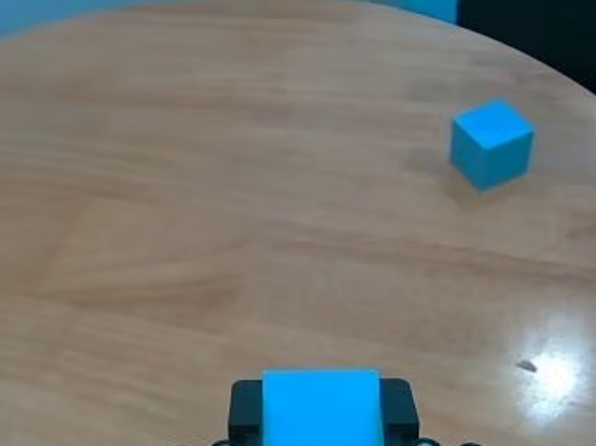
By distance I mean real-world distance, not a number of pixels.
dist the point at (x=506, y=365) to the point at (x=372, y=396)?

Straight line: 15.0 centimeters.

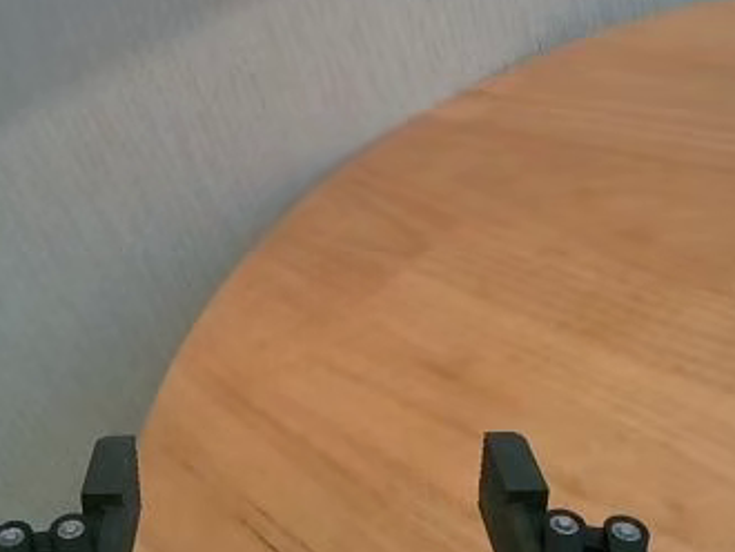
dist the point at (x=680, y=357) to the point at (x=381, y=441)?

Straight line: 11.8 centimeters.

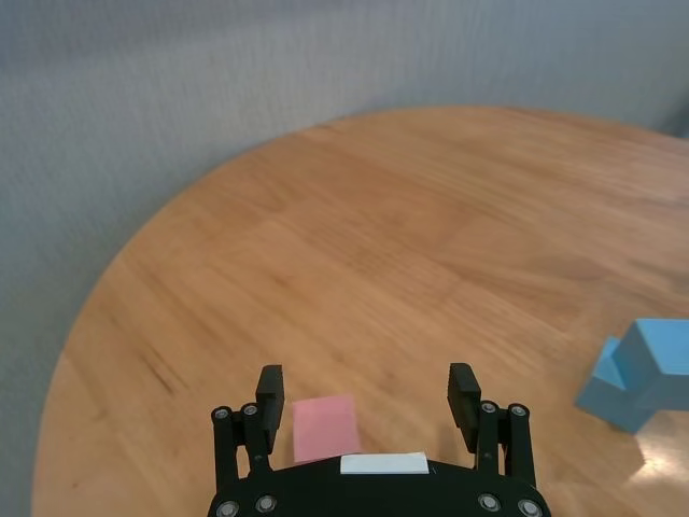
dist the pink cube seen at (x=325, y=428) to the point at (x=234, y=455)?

Straight line: 7.3 centimeters.

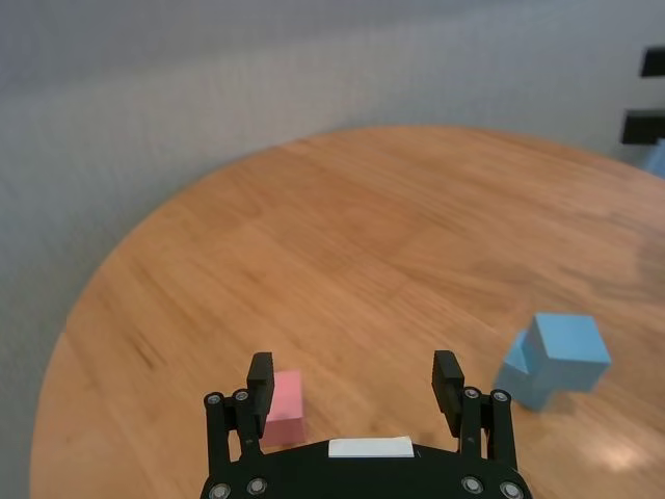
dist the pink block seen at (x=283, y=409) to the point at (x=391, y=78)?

Straight line: 47.8 centimeters.

